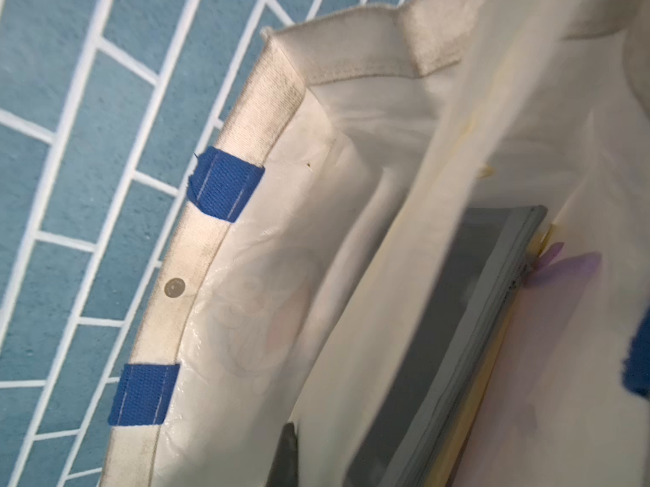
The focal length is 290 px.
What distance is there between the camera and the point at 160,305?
0.18 meters

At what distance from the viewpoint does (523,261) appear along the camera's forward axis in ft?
0.62

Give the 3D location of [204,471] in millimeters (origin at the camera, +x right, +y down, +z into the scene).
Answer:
(-89, 158, 196)

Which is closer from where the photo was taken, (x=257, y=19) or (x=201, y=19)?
(x=201, y=19)

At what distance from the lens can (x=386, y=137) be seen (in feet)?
0.56

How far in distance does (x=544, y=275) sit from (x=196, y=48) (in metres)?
0.26

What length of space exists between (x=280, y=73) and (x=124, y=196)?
14.6 centimetres

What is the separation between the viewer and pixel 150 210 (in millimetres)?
218

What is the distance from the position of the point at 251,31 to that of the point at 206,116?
0.217 feet

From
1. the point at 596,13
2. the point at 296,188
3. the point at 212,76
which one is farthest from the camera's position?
the point at 212,76

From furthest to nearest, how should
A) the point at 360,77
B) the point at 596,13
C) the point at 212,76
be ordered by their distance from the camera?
the point at 212,76, the point at 360,77, the point at 596,13

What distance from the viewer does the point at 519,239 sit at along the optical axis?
18.8 cm

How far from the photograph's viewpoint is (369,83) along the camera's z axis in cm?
14.0

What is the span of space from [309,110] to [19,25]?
15.8 centimetres

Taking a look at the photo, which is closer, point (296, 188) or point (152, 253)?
point (296, 188)

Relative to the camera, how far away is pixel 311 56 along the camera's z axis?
0.455 ft

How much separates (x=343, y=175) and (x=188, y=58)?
132mm

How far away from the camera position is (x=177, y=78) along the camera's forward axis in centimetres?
19.8

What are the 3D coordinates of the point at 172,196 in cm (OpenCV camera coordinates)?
(-12.5, -3.5, 22.5)

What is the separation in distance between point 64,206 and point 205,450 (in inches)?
7.52

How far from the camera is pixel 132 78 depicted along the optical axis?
0.597 ft

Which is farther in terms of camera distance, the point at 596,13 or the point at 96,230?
the point at 96,230

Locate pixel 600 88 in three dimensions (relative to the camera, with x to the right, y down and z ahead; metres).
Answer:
(0.088, -0.046, 0.104)
